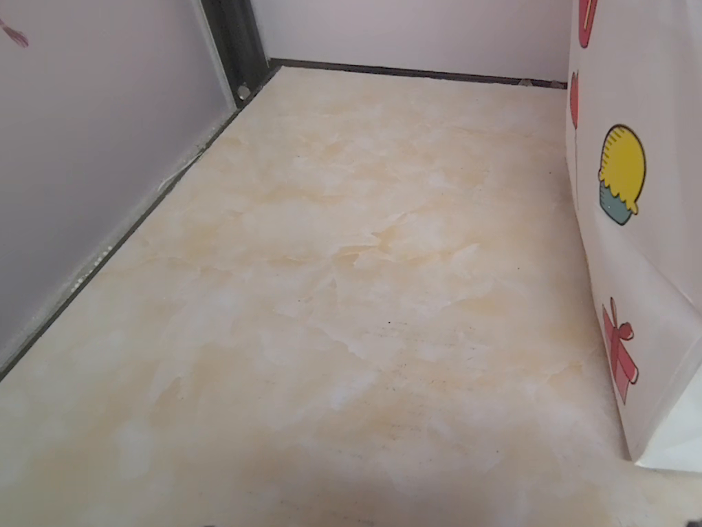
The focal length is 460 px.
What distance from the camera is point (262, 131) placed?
1.215 ft

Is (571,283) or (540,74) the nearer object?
(571,283)

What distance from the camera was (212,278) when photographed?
0.268 meters

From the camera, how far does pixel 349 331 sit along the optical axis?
0.226 metres

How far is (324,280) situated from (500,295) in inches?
3.66

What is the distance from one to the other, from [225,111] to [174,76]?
0.057 meters

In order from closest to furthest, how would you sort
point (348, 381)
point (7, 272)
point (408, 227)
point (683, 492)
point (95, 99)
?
point (683, 492) → point (348, 381) → point (408, 227) → point (7, 272) → point (95, 99)

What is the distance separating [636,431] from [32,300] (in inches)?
13.66

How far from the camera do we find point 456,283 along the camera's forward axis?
0.772 ft

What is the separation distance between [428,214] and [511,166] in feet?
0.242

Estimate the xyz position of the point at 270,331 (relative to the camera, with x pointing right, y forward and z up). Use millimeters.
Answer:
(-36, 235, -31)

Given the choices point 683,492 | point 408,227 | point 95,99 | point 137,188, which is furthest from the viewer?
point 137,188

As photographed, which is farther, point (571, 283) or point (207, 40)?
point (207, 40)

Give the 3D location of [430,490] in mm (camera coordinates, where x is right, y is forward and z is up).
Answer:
(30, 165, -79)

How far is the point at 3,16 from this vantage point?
307 millimetres

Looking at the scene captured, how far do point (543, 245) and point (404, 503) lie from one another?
151mm

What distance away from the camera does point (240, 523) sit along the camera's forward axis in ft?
0.572

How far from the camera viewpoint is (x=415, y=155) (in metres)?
0.323

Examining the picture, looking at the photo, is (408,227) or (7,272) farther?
(7,272)

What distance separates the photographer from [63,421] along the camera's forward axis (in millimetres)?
220

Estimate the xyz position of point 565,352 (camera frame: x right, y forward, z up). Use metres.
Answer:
(0.098, 0.193, -0.038)

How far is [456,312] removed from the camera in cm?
22.1

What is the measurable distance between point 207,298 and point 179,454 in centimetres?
8.0
